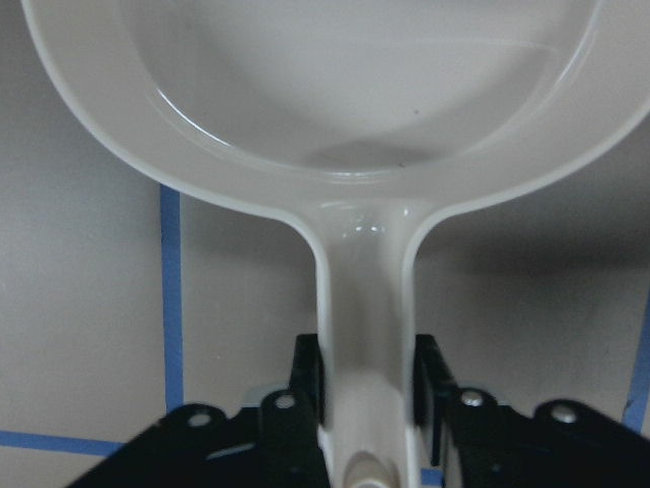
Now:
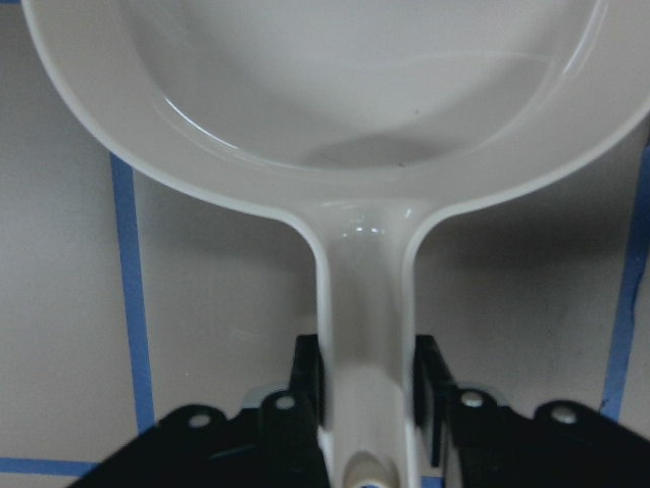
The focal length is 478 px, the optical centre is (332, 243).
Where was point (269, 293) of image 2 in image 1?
[304, 280]
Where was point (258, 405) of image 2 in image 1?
on the gripper
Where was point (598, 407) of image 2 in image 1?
[623, 408]
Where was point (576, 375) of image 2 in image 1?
[602, 374]
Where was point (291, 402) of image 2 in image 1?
on the gripper
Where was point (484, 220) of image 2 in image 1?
[517, 216]
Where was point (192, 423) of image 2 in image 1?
on the gripper
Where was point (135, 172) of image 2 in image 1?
hidden
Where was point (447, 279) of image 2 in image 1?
[479, 273]
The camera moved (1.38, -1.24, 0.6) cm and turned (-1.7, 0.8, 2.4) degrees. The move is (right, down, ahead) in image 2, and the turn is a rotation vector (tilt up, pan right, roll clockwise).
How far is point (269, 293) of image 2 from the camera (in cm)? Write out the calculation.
Match in image 1: (304, 280)
Lens distortion: small
Corrected for the turn = (304, 280) rotated by (1.7, -0.8, -2.4) degrees = (299, 267)
Disparity in x = 299 - 269 = 30 px
Pixels from centre = 299 - 332 = -33 px
Depth = (focal length * move right - pixels from centre * move ahead) / disparity = (478 * 1.38 - (-33) * 0.6) / 30 = (659.64 - (-19.8)) / 30 = 679.44 / 30 = 22.6 cm
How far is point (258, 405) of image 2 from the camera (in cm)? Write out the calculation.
Match in image 1: it moves with the camera, so can't triangulate
Depth ~ 11.0 cm
